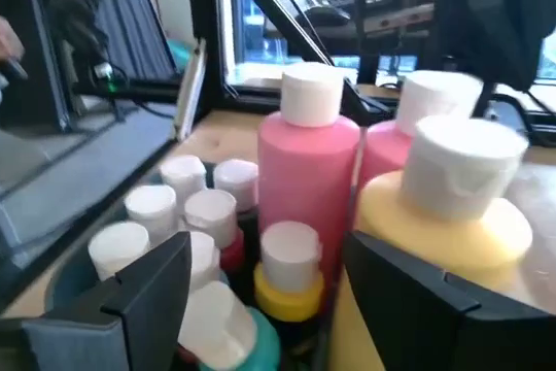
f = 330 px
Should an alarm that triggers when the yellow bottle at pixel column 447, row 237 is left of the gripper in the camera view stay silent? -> Yes.
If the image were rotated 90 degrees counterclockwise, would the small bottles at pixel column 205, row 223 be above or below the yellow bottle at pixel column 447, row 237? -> Below.
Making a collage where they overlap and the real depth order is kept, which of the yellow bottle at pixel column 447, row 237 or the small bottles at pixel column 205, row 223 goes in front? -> The yellow bottle.
